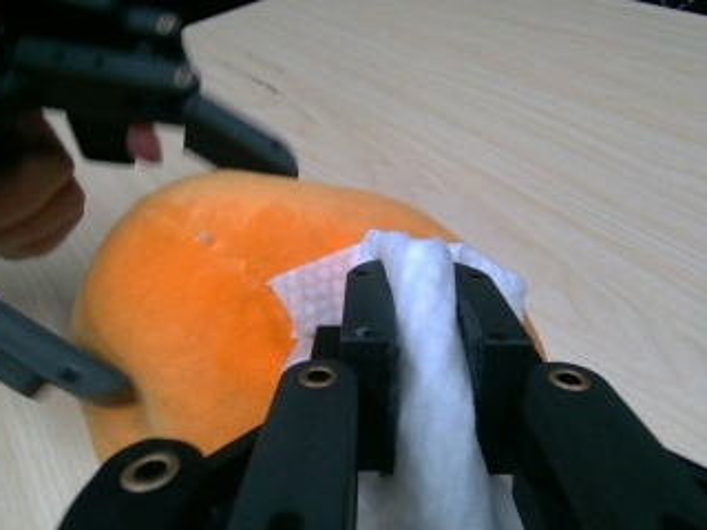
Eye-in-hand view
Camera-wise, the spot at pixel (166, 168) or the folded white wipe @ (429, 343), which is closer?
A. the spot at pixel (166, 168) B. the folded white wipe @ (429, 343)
B
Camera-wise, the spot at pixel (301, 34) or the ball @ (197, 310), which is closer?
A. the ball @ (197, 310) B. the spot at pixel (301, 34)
A
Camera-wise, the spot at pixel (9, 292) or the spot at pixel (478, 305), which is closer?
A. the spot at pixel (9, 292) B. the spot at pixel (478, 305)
B
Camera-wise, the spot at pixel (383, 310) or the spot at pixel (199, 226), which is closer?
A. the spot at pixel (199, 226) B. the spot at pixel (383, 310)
B
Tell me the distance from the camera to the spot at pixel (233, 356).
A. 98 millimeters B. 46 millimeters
A
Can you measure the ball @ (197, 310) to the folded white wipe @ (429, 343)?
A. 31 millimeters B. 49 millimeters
B
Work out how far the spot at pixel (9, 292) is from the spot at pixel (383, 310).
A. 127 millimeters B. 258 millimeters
B
